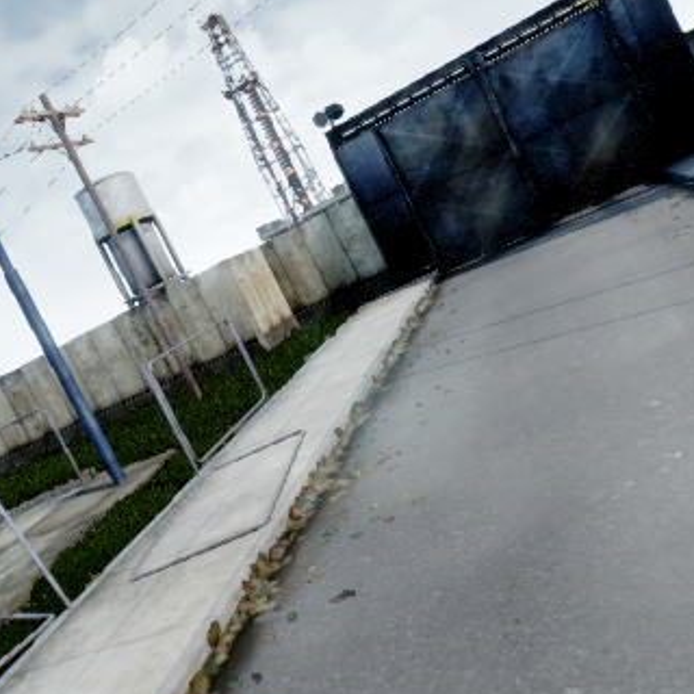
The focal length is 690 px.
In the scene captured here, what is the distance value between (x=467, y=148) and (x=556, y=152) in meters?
2.83

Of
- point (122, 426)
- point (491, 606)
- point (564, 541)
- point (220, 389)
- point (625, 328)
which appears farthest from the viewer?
point (122, 426)

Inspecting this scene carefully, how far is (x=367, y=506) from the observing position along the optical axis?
8.05 meters

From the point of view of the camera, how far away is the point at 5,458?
2745 cm

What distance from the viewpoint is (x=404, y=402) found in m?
11.4

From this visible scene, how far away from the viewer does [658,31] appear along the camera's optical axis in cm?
2126

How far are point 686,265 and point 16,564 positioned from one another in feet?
40.8

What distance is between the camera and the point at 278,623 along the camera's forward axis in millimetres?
6434

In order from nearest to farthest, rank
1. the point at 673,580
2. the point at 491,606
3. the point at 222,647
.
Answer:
1. the point at 673,580
2. the point at 491,606
3. the point at 222,647

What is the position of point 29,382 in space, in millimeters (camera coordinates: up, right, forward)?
(-1364, -12433, 26189)

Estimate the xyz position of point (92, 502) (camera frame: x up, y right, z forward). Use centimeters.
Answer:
(-323, -539, 1438)

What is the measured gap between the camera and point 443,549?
6.36 m

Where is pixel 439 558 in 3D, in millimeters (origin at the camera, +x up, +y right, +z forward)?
(-1821, 771, 6250)

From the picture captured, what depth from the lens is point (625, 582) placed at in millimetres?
4873

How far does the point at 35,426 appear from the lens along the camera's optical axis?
26.7m

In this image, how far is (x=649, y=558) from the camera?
4997 millimetres

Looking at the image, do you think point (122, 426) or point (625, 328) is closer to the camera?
point (625, 328)

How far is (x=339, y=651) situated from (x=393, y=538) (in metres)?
1.58

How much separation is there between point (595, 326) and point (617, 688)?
23.5 ft

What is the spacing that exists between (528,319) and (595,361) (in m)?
3.69

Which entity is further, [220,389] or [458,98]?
[458,98]

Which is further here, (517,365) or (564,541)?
(517,365)

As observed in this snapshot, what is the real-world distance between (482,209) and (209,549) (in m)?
18.1
